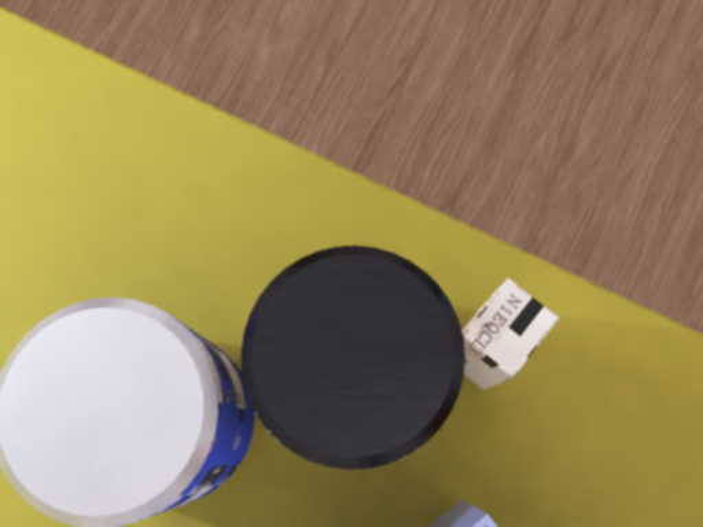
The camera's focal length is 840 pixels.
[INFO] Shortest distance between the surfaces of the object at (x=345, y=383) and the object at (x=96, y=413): 0.9 cm
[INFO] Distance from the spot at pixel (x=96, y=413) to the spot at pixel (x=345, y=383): 8.0 cm
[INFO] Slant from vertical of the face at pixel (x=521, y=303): 90°
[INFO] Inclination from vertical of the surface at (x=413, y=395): 90°
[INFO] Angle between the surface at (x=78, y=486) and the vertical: 90°
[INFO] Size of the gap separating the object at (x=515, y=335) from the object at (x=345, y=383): 0.4 cm
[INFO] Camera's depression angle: 78°
